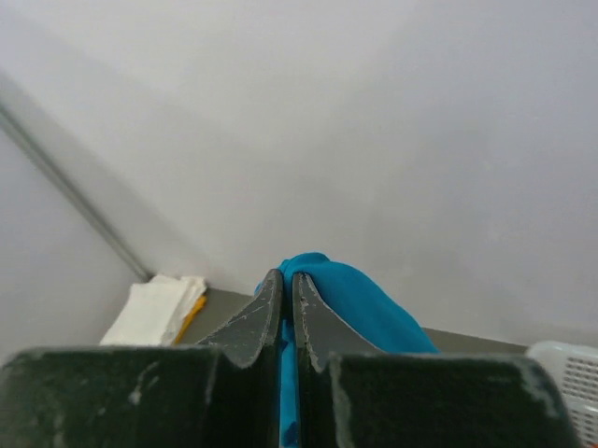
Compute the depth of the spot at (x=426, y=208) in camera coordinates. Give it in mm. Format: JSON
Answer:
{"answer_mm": 508}
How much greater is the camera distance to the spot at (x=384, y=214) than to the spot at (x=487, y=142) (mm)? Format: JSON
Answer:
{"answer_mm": 140}
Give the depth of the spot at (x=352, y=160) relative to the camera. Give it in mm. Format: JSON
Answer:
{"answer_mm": 500}
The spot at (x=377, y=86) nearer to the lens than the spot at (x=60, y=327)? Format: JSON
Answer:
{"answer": true}
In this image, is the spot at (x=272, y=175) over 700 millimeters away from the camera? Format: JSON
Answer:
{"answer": false}
